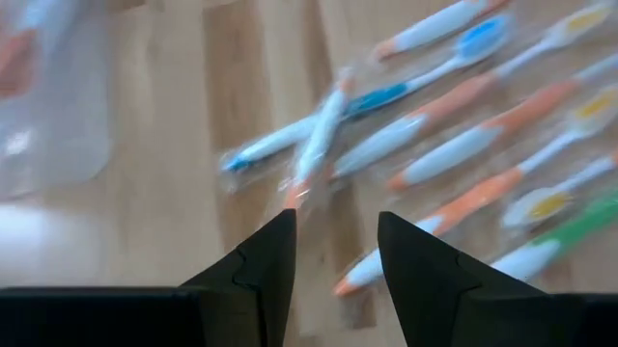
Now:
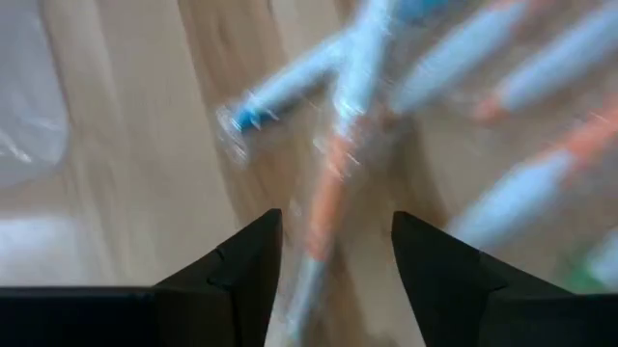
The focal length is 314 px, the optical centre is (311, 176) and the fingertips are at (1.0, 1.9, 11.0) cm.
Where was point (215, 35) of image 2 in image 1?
[228, 104]
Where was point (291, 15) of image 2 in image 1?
[280, 99]
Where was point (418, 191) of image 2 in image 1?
[348, 232]
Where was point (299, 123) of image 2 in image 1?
[271, 175]
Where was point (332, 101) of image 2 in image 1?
[297, 158]
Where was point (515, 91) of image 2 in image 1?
[417, 170]
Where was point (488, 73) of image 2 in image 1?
[399, 158]
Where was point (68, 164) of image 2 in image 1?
[103, 175]
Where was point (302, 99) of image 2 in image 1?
[277, 157]
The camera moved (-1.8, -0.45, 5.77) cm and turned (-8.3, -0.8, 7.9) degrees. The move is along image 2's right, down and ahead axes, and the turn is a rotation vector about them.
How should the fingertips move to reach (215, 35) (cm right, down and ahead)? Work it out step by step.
In image 1: (228, 104)
Lens distortion: small
Corrected for the turn = (228, 104) rotated by (8.3, 0.8, -7.9) degrees = (217, 67)
Parallax in y = 67 - 35 = 32 px
Pixels from centre = 67 - 176 = -109 px
Depth = (focal length × move down - pixels from centre × move ahead) / parallax = (314 × (-0.45) - (-109) × 5.77) / 32 = (-141.3 - (-628.93)) / 32 = 487.63 / 32 = 15.2 cm
Right of the camera = (x - centre x) × depth / focal length = (215 - 311) × 15.2 / 314 = -4.6 cm
Down from the camera = (y - centre y) × depth / focal length = (35 - 176) × 15.2 / 314 = -6.8 cm
From the fingertips = (right, down, depth) - fingertips = (-4.6, -6.8, 15.2) - (1.0, 1.9, 11.0) = (-5.6, -8.7, 4.2) cm
Between the fingers? no
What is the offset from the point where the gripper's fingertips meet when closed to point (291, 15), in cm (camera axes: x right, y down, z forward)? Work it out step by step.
In image 1: (280, 99)
Lens distortion: small
Corrected for the turn = (280, 99) rotated by (8.3, 0.8, -7.9) degrees = (269, 54)
Parallax in y = 54 - 15 = 39 px
Pixels from centre = 54 - 176 = -122 px
Depth = (focal length × move down - pixels from centre × move ahead) / parallax = (314 × (-0.45) - (-122) × 5.77) / 39 = (-141.3 - (-703.94)) / 39 = 562.64 / 39 = 14.4 cm
Right of the camera = (x - centre x) × depth / focal length = (291 - 311) × 14.4 / 314 = -0.9 cm
Down from the camera = (y - centre y) × depth / focal length = (15 - 176) × 14.4 / 314 = -7.4 cm
From the fingertips = (right, down, depth) - fingertips = (-0.9, -7.4, 14.4) - (1.0, 1.9, 11.0) = (-1.9, -9.3, 3.4) cm
Between the fingers? no
